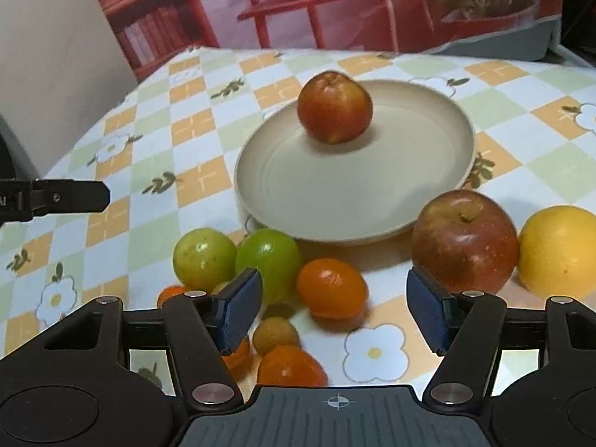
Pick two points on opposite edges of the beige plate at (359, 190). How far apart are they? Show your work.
Physical span ≈ 19.5 cm
Edges: (240, 199), (474, 129)
Span in the image = √((474 − 240)² + (199 − 129)²) = 244 px
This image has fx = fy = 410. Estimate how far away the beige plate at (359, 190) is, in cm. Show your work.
Distance from the camera = focal length × physical span ÷ span in the image = 410 × 19.5 ÷ 244 = 32.8 cm
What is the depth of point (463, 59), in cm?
45.1
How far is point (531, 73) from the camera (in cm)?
40.1
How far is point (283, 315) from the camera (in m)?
0.258
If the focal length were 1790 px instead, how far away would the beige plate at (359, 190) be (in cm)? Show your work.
Distance from the camera = focal length × physical span ÷ span in the image = 1790 × 19.5 ÷ 244 = 143.1 cm
